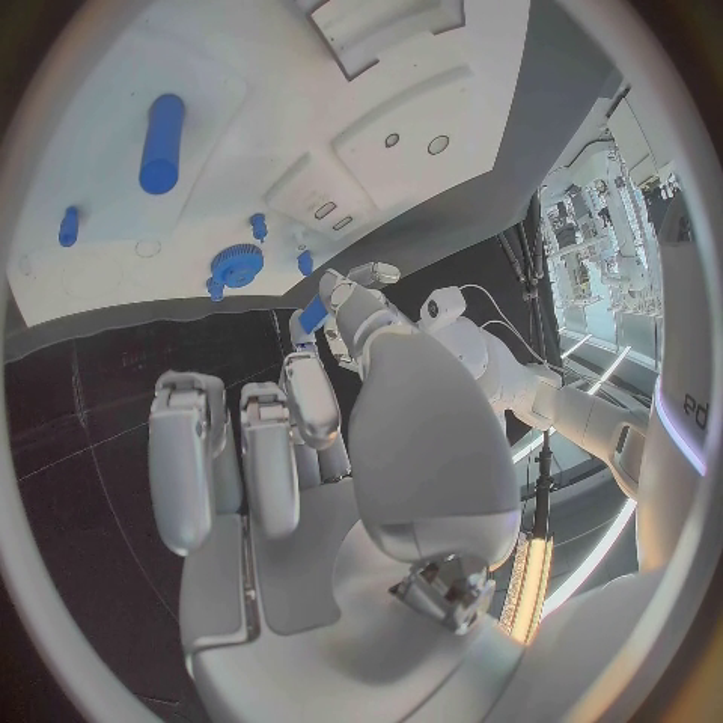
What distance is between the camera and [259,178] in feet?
0.40

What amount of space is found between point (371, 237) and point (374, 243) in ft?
0.09

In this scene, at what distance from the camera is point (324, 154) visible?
125mm

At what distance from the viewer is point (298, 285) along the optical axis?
1.223 ft

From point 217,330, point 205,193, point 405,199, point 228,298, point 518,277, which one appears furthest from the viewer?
point 217,330

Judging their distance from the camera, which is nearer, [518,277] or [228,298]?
[228,298]

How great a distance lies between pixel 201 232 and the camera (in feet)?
0.44

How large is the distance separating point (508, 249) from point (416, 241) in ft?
1.37

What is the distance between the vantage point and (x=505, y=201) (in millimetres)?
285

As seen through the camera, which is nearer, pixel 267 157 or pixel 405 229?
pixel 267 157

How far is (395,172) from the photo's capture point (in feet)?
0.53

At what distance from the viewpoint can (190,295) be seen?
0.690 ft

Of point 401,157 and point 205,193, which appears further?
point 401,157

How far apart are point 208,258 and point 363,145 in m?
0.17

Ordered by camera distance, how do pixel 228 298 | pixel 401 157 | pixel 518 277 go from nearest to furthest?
pixel 401 157
pixel 228 298
pixel 518 277

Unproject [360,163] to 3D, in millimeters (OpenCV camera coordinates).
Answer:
(5, -133, 139)

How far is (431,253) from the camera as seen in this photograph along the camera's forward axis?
50.1 cm

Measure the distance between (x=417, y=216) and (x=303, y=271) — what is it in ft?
0.62

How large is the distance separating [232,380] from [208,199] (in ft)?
2.54

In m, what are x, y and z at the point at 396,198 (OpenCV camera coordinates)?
(0.050, -0.156, 0.209)

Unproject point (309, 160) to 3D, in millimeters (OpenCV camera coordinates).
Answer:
(-35, -123, 123)

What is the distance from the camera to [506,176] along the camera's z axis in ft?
0.68

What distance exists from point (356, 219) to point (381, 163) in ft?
0.26
